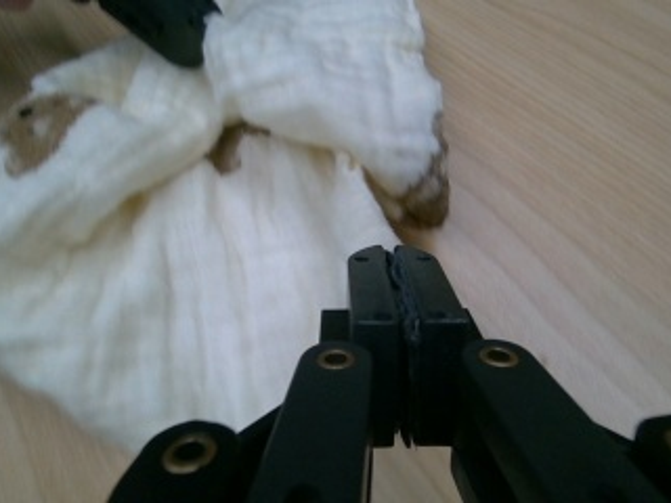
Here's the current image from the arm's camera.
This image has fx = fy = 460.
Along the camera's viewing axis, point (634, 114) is 6.7 inches out.
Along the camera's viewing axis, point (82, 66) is 6.9 inches out.
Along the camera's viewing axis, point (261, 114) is 6.6 inches out.
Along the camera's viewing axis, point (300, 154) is 6.8 inches out.
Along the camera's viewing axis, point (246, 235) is 6.5 inches out.
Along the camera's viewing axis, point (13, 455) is 5.6 inches out.
